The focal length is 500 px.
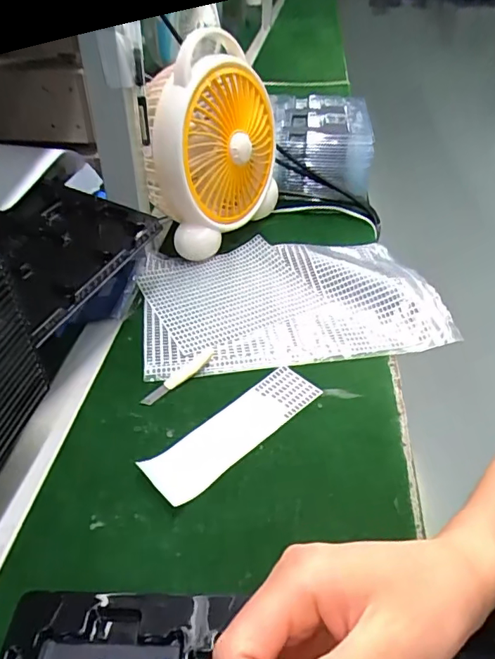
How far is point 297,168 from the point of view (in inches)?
31.33

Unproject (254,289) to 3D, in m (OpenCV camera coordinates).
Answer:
(0.008, -0.048, 0.609)

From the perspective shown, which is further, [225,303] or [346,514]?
[225,303]

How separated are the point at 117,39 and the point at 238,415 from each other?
377 millimetres

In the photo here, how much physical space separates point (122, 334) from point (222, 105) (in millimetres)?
296

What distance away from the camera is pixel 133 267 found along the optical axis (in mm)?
631

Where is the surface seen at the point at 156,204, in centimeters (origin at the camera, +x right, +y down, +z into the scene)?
(-11.8, -16.3, 65.0)

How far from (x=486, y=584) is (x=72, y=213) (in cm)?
52.8

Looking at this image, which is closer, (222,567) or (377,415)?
(222,567)

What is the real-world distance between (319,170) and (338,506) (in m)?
0.56

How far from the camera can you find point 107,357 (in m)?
0.52

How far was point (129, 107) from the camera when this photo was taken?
1.737 feet

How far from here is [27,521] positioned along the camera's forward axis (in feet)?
1.24

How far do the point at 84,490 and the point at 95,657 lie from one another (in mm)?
126

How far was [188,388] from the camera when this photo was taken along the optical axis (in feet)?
1.60

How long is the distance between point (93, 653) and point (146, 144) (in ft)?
1.58

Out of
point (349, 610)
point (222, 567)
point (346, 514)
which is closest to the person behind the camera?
point (349, 610)

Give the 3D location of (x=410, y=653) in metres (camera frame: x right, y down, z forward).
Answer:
(0.061, 0.121, 0.188)

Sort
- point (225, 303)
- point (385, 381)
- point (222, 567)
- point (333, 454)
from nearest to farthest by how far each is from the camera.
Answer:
point (222, 567)
point (333, 454)
point (385, 381)
point (225, 303)

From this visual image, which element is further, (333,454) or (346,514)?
(333,454)

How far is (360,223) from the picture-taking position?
0.77 metres

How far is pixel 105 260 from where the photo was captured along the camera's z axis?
0.51m

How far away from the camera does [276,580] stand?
201 millimetres
